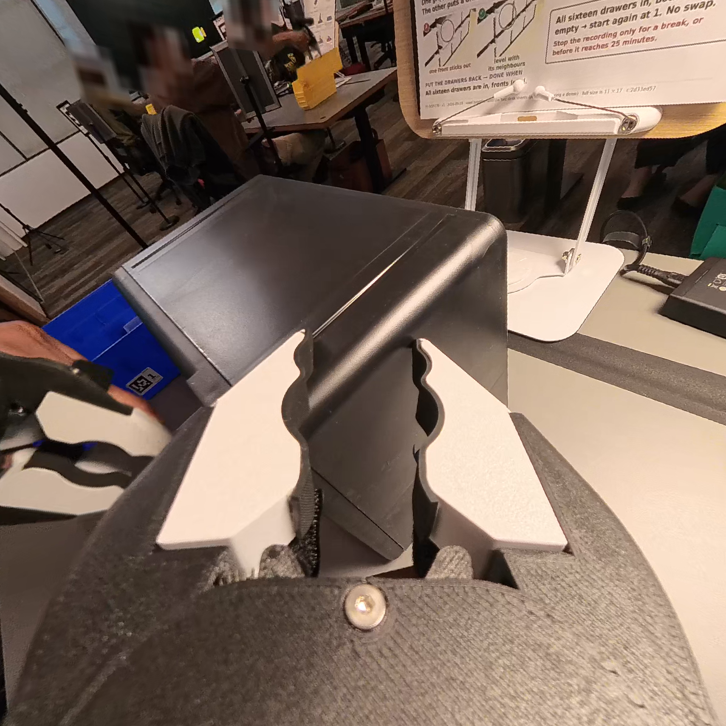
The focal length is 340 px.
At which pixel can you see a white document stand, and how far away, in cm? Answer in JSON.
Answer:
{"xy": [555, 280], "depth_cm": 40.8}

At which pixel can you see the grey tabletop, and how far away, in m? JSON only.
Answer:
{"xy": [642, 470], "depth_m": 0.264}

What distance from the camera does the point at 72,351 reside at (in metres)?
0.259

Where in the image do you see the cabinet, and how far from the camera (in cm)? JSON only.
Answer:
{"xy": [310, 264], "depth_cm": 19.4}

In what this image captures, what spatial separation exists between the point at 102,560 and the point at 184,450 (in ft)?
0.083

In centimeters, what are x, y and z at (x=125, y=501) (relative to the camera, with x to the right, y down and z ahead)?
(-4.8, 2.8, 6.8)

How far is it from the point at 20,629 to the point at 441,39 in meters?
0.746

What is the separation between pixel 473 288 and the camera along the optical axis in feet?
0.562

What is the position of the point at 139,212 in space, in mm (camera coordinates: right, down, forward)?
(-2897, -1926, 4514)

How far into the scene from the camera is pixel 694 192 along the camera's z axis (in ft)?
4.915

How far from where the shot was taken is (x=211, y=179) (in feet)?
7.358

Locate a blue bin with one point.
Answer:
(104,340)

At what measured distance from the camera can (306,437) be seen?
13.2cm

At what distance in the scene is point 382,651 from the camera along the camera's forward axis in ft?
0.148

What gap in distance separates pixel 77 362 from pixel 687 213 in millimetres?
2188

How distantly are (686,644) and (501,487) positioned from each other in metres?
0.033

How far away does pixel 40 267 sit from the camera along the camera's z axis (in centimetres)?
442.4

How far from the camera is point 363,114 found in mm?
2305

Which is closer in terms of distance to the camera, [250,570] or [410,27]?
[250,570]

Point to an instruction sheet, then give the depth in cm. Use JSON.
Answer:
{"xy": [577, 30], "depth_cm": 28.1}

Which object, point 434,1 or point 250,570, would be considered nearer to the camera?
point 250,570
